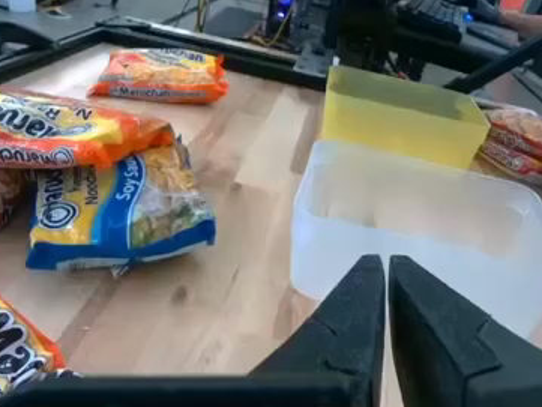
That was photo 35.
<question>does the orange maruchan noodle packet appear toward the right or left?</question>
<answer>left</answer>
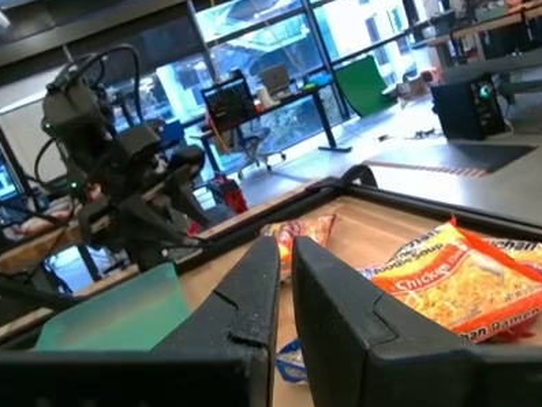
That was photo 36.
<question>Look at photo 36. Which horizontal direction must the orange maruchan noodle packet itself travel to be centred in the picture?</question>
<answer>left</answer>
